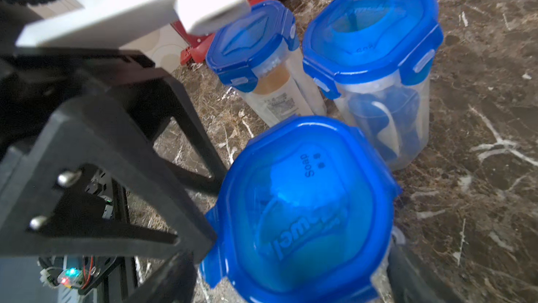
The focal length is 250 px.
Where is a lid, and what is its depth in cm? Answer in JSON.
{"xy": [300, 216], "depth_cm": 11.0}
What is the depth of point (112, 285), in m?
0.327
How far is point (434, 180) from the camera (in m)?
0.228
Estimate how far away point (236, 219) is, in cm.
12.1
